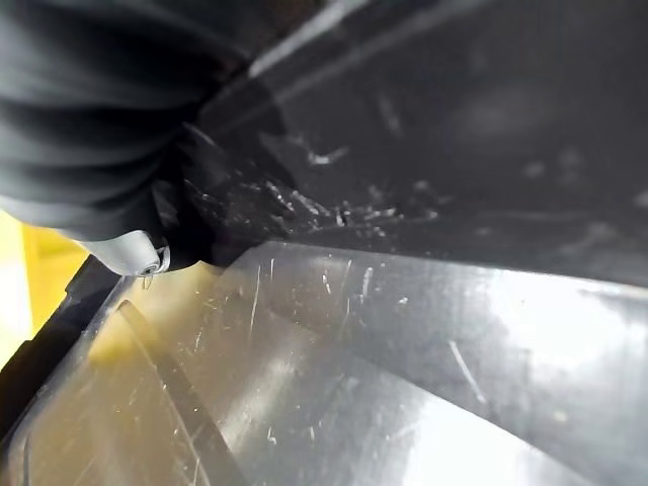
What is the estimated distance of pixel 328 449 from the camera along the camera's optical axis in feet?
0.229

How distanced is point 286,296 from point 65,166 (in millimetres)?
62

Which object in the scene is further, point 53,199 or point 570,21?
point 53,199

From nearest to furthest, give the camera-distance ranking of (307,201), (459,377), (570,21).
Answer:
(570,21), (459,377), (307,201)

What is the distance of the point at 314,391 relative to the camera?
0.078 metres

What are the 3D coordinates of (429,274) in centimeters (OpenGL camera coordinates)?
(2.6, -0.4, -6.9)

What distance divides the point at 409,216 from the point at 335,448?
0.170ft

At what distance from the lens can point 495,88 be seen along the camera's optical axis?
0.171 feet

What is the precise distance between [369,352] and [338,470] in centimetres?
2.5

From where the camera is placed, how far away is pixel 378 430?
65 millimetres

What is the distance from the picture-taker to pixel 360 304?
0.078 meters

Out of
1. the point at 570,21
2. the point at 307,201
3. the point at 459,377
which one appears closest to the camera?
the point at 570,21

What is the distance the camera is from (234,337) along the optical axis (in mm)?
105

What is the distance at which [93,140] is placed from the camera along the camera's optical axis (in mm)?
67

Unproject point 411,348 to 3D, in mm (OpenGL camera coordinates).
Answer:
(21, -19, -66)

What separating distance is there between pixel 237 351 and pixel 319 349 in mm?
33

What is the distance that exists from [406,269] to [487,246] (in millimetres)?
17

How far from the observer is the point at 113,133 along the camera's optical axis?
0.222 feet

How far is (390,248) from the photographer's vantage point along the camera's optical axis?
3.05 inches

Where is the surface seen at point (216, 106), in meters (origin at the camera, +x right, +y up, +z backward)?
(-0.020, 0.032, -0.068)

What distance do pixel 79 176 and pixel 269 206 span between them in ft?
0.149

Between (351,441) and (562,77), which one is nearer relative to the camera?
(562,77)
